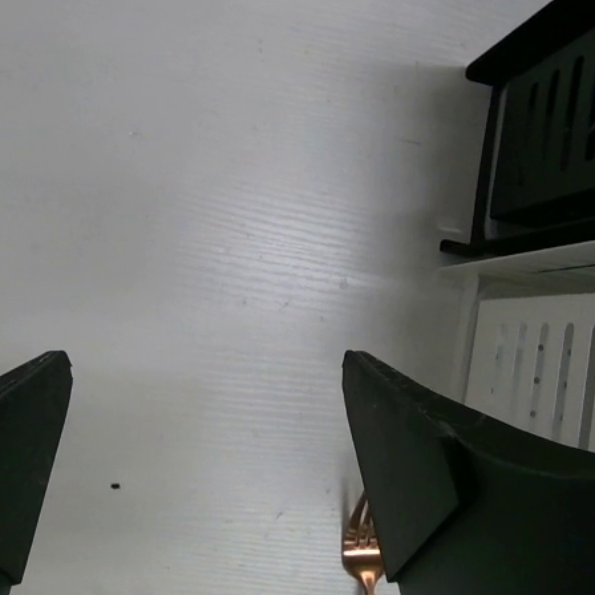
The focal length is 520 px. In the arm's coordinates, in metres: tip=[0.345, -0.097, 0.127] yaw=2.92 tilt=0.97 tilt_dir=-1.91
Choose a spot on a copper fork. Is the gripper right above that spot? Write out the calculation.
Copper fork: pixel (361, 557)
Going straight down, the gripper lands at: (175, 353)
Offset right in the image ≈ 0.097 m
Offset up in the image ≈ -0.108 m
Image right, in the arm's axes = (cos(yaw), sin(yaw)) = (cos(2.92), sin(2.92)) = (-0.976, 0.220)
Image up, in the arm's axes = (-sin(yaw), cos(yaw)) = (-0.220, -0.976)
Move = offset right · image right + offset up · image up = 0.097 · (-0.976, 0.220) + (-0.108) · (-0.220, -0.976) = (-0.071, 0.127) m
New position = tip + move = (0.345, -0.097) + (-0.071, 0.127) = (0.274, 0.030) m
Distance to move = √((-0.071)² + 0.127²) = 0.145 m
Lined up (within 0.02 m)? 0.145 ≥ 0.02, so no
